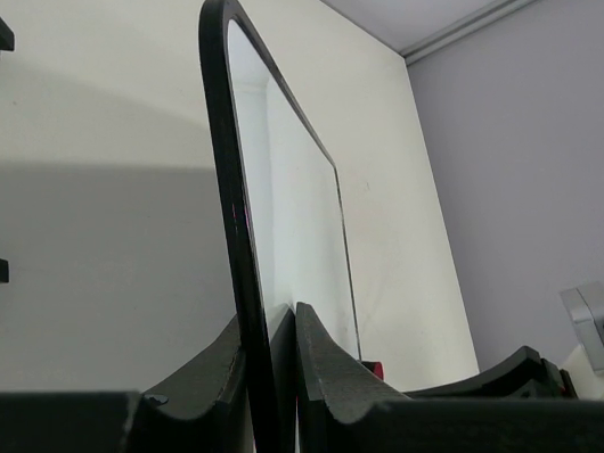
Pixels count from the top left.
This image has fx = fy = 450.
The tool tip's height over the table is 18.9 centimeters.
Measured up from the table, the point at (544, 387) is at 22.0 centimeters.
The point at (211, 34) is 22.6 centimeters above the table.
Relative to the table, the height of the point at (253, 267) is 22.0 centimeters.
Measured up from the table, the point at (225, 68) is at 22.7 centimeters.
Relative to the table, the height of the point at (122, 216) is 0.0 centimeters.
